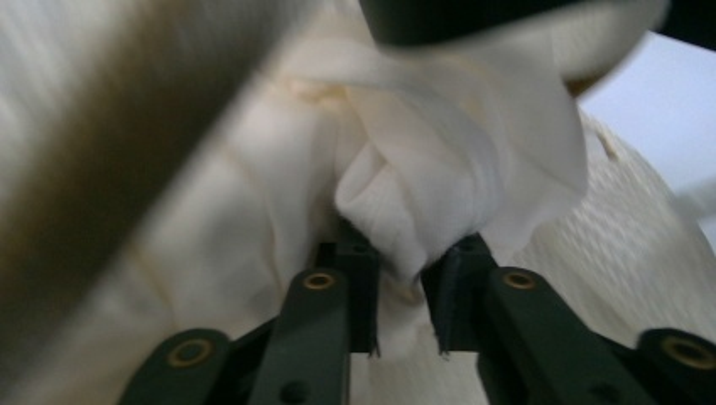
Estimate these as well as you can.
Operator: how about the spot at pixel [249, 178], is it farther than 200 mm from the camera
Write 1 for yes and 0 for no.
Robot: 0
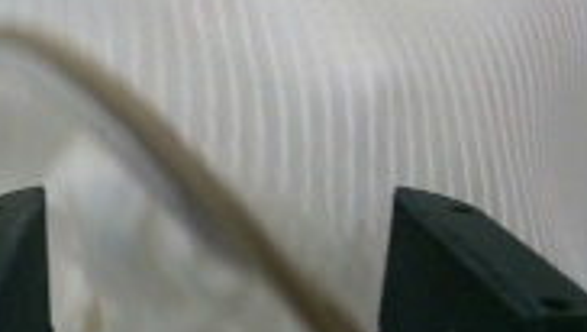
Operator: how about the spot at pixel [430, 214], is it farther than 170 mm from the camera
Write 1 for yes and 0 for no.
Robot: 0
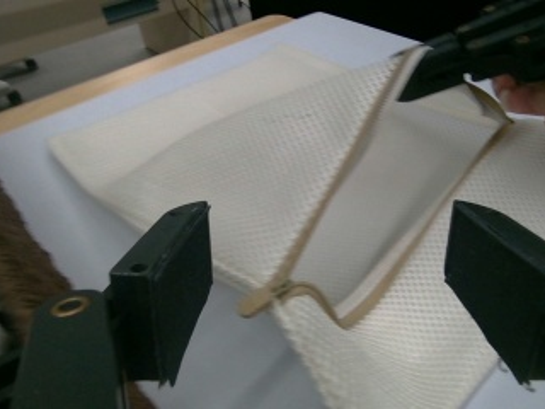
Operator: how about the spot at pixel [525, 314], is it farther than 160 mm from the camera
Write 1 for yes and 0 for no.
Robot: 0
